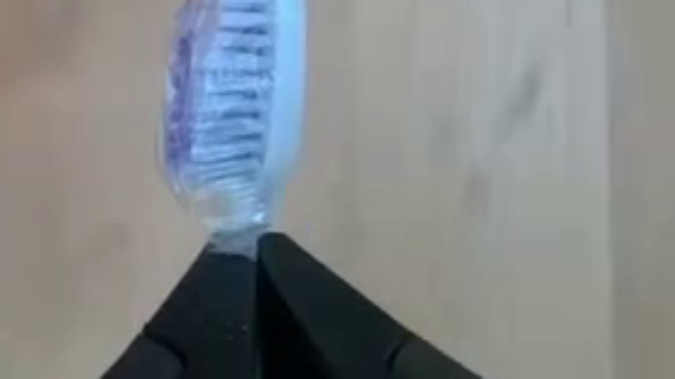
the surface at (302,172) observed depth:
16.6 cm
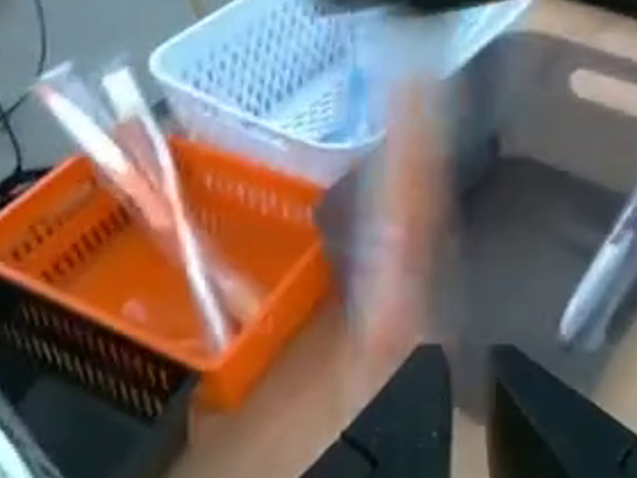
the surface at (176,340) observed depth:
37.1 cm
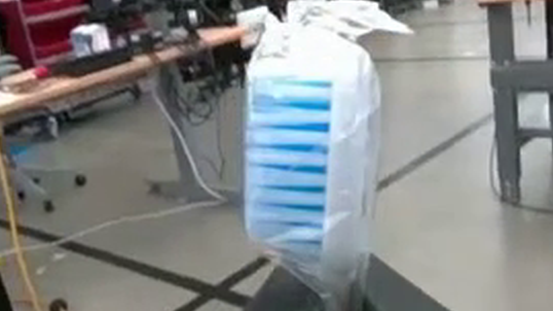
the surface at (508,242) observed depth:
233.9 cm
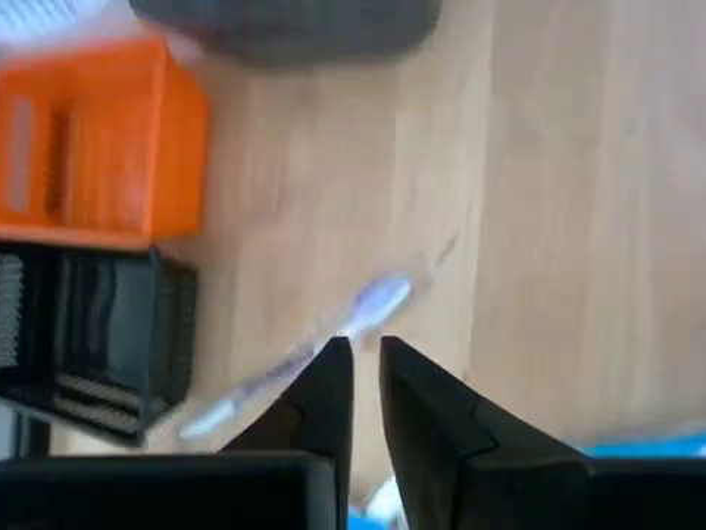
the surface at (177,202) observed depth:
26.6 cm
